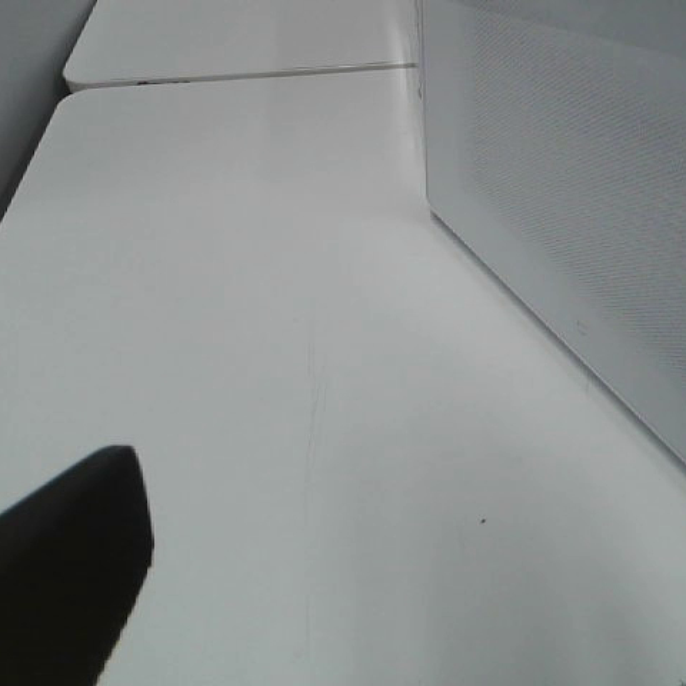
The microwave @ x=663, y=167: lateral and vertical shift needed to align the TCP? right: 10.4cm, up: 2.2cm
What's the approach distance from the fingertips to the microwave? about 20.3cm
